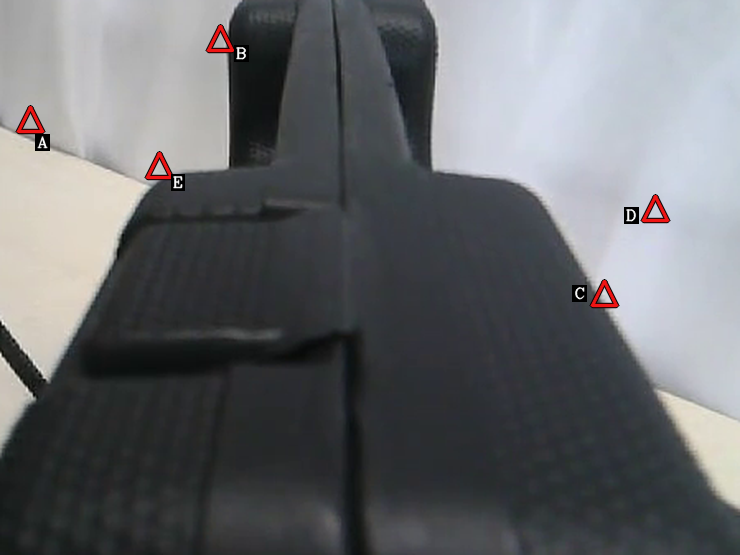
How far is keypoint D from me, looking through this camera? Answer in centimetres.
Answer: 49.6 cm
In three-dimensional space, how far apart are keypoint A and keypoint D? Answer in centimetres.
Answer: 46.9 cm
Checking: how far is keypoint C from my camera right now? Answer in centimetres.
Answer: 52.8 cm
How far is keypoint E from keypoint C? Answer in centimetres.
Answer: 33.2 cm
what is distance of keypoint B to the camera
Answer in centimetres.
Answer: 54.7 cm
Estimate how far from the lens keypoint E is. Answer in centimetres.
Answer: 60.8 cm
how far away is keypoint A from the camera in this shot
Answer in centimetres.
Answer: 63.4 cm
